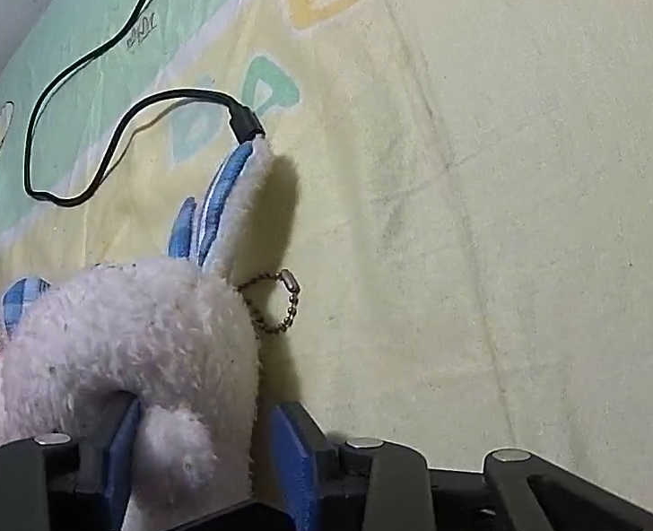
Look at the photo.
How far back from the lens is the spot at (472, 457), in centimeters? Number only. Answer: 14.5
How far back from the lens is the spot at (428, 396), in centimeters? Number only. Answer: 15.9
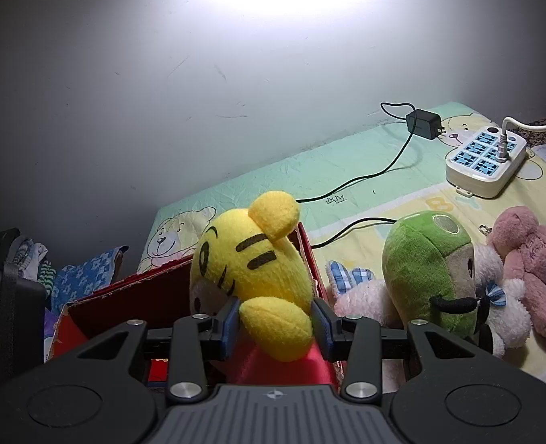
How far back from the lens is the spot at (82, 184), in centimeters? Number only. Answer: 62.6
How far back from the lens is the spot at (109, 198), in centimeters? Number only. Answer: 65.9
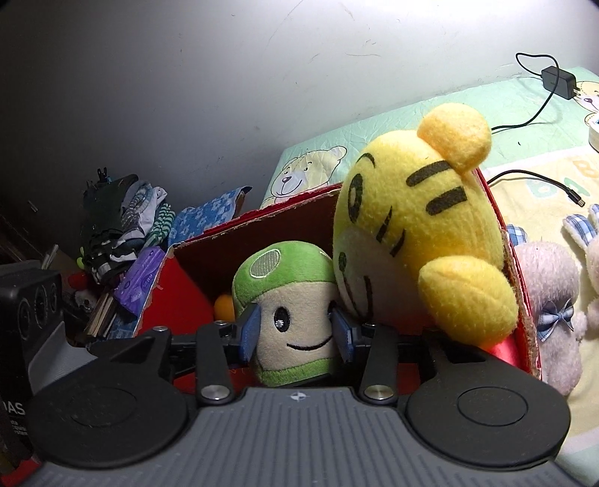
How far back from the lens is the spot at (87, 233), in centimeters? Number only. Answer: 58.3
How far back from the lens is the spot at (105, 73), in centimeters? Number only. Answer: 48.9
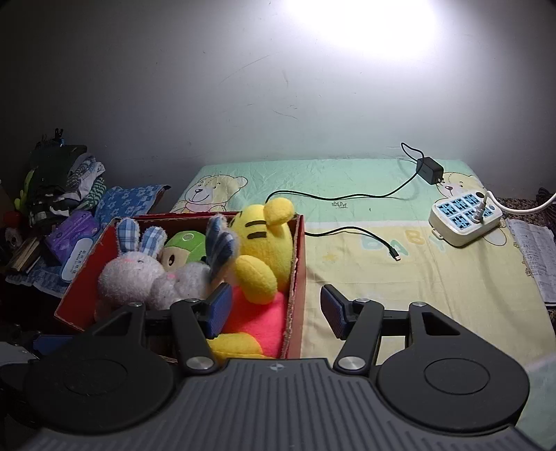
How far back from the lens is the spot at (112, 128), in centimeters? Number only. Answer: 67.7
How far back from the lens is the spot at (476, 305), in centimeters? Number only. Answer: 29.7
